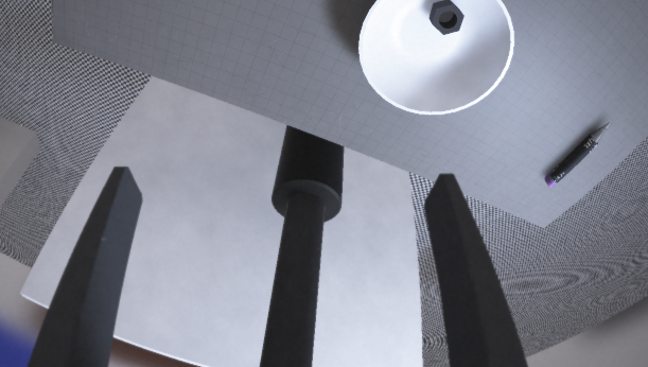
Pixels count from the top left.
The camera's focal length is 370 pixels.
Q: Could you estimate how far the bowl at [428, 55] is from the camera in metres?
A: 0.316
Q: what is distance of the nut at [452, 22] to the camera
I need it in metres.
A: 0.282
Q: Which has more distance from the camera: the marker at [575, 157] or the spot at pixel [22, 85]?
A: spot at pixel [22, 85]
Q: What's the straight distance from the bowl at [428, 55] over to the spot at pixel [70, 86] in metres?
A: 1.764
